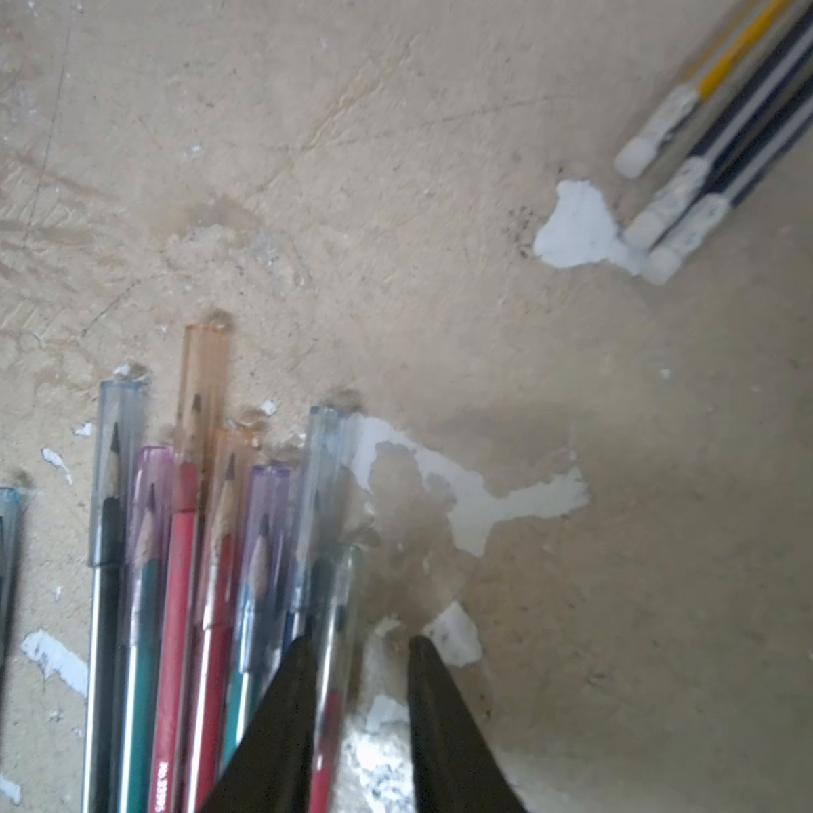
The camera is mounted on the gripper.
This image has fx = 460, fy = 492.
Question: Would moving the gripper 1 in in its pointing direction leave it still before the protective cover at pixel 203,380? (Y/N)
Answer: Y.

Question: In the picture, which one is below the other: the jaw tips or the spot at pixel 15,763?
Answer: The spot at pixel 15,763.

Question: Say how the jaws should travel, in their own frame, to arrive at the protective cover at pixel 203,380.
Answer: 4.2 cm to the left; 3.9 cm up; 4.9 cm forward.

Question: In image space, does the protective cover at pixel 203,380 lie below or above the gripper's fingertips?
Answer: Above.

